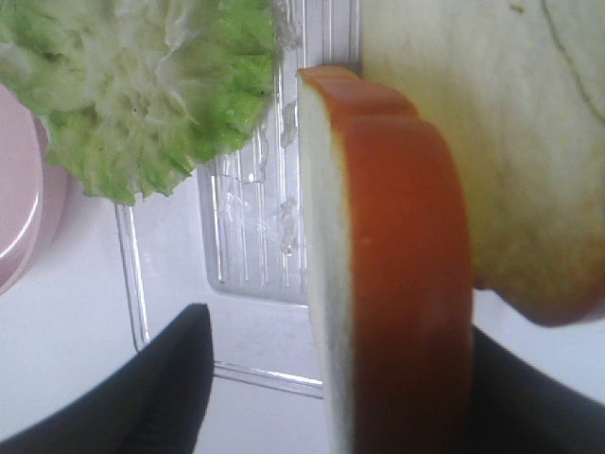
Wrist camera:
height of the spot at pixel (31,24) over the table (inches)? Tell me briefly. Its height is 3 inches.
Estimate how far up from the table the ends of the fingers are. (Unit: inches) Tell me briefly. I'd estimate 4 inches.
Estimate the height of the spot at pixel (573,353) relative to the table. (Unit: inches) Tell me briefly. It's 0 inches up.
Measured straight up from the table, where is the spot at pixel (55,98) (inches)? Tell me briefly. It's 3 inches up.
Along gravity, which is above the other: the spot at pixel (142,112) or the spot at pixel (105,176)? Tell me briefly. The spot at pixel (105,176) is higher.
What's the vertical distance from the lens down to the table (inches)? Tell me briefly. It's 8 inches up.
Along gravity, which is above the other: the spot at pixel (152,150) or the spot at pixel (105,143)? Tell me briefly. It's the spot at pixel (105,143).
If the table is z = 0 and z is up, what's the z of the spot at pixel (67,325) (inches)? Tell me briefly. It's 0 inches up.
